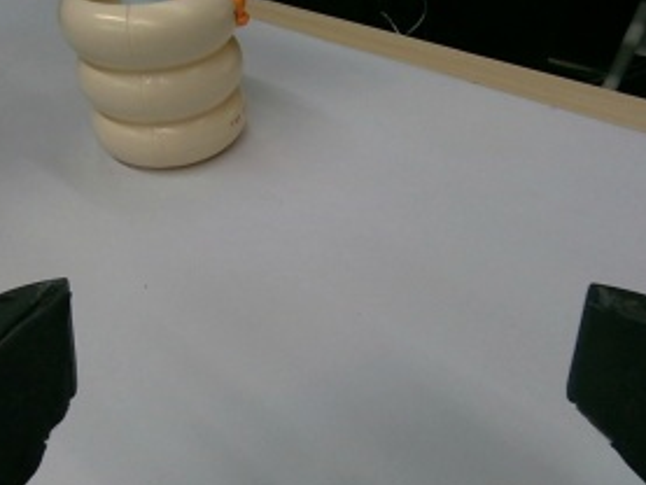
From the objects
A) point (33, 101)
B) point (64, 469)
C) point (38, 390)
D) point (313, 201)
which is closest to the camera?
point (38, 390)

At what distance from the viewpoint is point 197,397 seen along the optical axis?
0.670ft

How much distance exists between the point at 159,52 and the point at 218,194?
0.09m

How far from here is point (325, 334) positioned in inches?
9.03

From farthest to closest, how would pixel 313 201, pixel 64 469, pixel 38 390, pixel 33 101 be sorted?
pixel 33 101 > pixel 313 201 > pixel 64 469 > pixel 38 390

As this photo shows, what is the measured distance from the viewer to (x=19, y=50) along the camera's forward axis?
1.489 ft

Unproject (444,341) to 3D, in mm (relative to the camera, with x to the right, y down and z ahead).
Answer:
(53, 44, 228)

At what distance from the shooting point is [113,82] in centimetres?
27.3

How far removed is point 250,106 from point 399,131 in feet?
0.36

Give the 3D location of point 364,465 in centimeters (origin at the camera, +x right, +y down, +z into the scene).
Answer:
(1.5, 8.2, 18.8)

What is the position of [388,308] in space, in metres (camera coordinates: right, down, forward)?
(0.030, 0.031, 0.241)

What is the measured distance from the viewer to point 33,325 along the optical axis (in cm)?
7.1

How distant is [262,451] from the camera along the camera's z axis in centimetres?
18.9

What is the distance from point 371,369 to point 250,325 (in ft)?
0.19

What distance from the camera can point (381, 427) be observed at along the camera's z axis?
0.20m

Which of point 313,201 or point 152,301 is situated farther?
point 313,201

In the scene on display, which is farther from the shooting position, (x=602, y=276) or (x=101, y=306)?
(x=602, y=276)

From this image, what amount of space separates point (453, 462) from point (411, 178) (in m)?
0.17

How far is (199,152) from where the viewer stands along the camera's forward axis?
0.31 meters

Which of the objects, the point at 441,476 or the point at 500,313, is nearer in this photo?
the point at 441,476

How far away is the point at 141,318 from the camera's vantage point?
0.23 m

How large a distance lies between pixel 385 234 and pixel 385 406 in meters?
0.10

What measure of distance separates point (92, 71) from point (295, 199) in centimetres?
13.6
